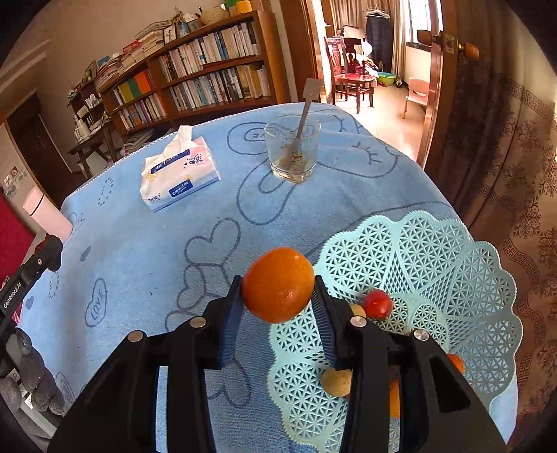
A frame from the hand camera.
**Question:** Tell me the distance between the camera and the point at (x=163, y=394). In centimetres, please.
**Answer:** 14.8

**Question:** Tell me which of the point at (x=234, y=254) and the pale green lattice basket at pixel (x=435, y=265) is more distant from the lens.
**Answer:** point at (x=234, y=254)

**Question:** Okay, the point at (x=389, y=302) versus the spoon at pixel (x=294, y=150): which one's closer to the camera?
**Answer:** point at (x=389, y=302)

**Question:** Can you tell if the point at (x=420, y=93) is more than 80 centimeters away from the camera?
**Answer:** yes

**Question:** What's the camera's distance to the point at (x=125, y=282) (centimetres)?
**Answer:** 23.8

**Question:** The point at (x=285, y=191) is how far from the camera (centimetres)?
**Answer:** 27.9

